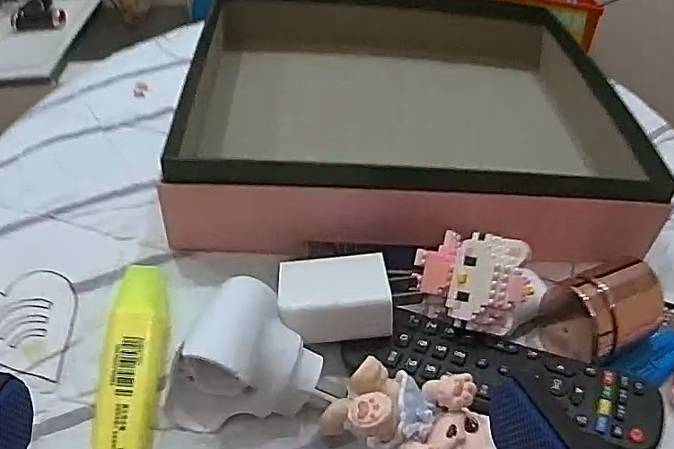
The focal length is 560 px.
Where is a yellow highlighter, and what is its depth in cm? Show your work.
Location: (136, 329)
Edges: (100, 368), (160, 376)
Span in pixels = √((160 - 100)² + (376 - 368)²) = 61 px
True span ≈ 2.6 cm
Distance from the camera = focal length × true span / span in pixels = 560 × 2.6 / 61 = 23.9 cm
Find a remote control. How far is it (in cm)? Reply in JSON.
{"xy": [610, 405], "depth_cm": 18.5}
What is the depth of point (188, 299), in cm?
26.6
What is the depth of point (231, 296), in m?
0.214
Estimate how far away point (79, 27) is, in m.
1.123
